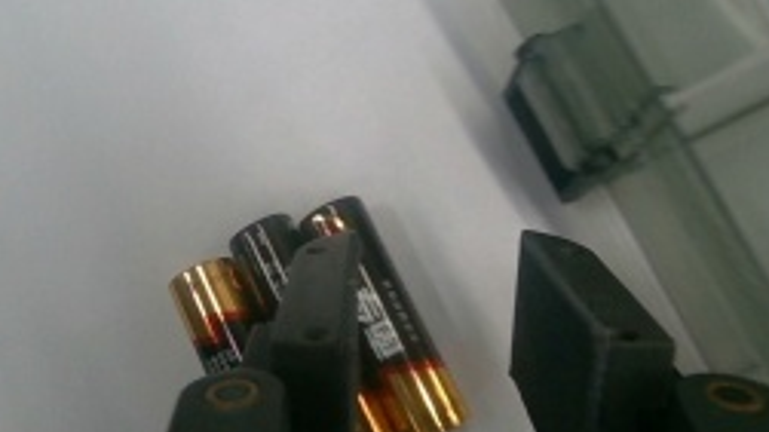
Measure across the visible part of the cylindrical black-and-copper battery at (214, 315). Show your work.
Real size ≈ 1.3 cm
Endpoints: (188, 328), (250, 300)
Size in pixels = √((250 - 188)² + (328 - 300)²) = 68 px
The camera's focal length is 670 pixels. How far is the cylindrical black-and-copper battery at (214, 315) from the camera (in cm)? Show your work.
Distance = focal length · real size / size in pixels = 670 · 1.3 / 68 = 12.8 cm
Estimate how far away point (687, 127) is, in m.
0.12
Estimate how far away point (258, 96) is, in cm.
14.8
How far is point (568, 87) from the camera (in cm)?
11.0
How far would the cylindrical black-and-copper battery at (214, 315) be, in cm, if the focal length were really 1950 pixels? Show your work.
Distance = focal length · real size / size in pixels = 1950 · 1.3 / 68 = 37.3 cm
